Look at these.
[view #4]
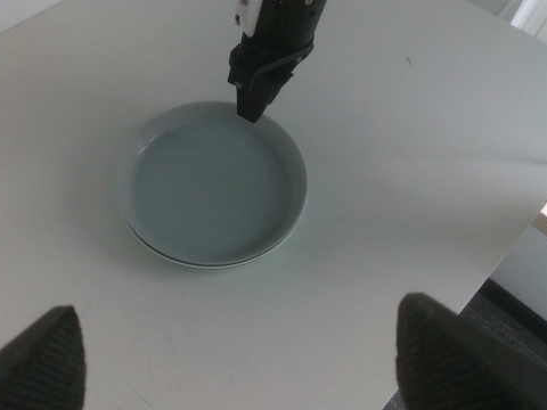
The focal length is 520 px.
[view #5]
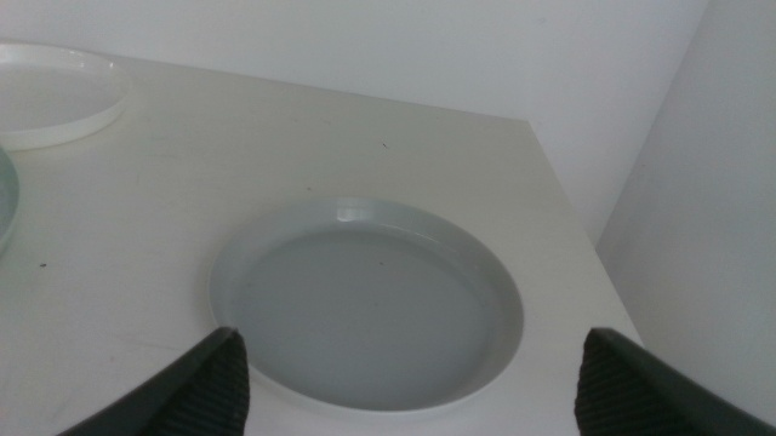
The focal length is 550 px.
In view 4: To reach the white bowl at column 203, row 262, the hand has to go left.
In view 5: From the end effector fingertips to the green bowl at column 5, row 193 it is 14.4 inches.
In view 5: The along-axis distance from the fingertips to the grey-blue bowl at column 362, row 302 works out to 7.9 inches.
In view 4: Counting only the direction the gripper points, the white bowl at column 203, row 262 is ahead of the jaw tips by 12.6 inches.
